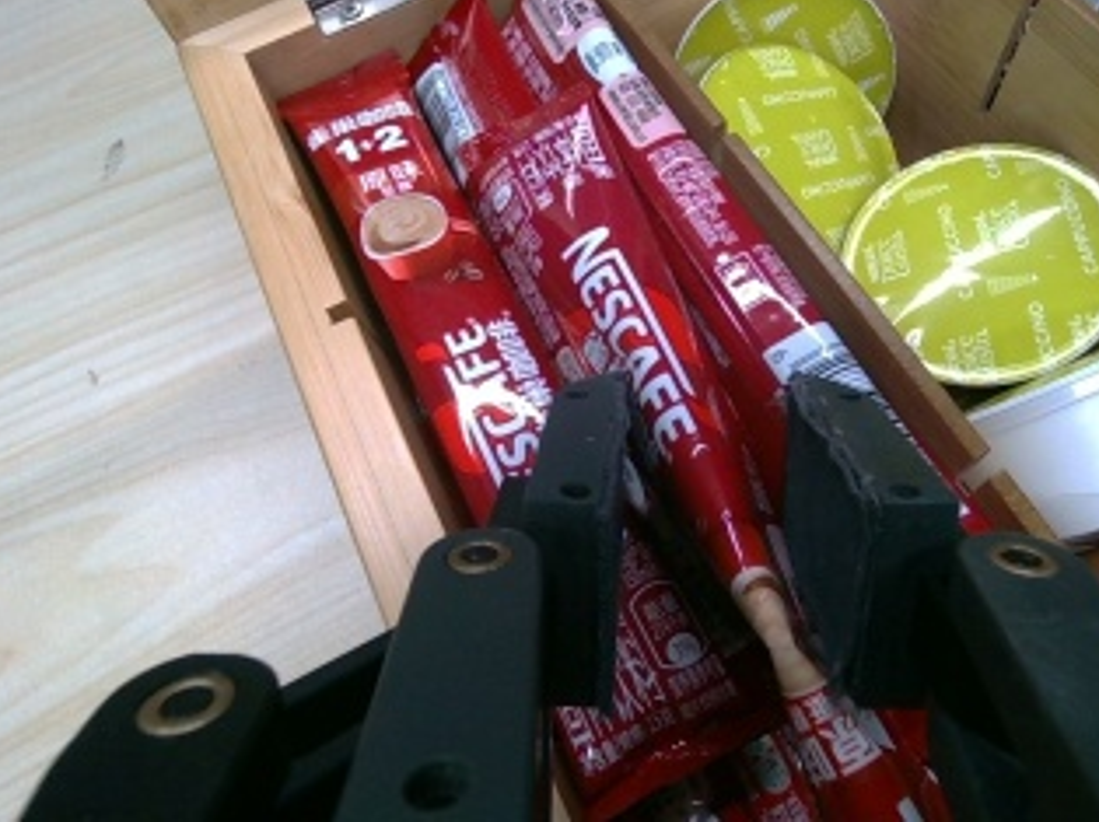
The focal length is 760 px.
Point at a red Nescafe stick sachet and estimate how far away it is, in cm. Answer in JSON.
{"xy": [456, 320], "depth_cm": 12.3}
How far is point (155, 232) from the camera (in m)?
0.228
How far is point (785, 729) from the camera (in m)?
0.094
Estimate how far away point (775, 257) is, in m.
0.118
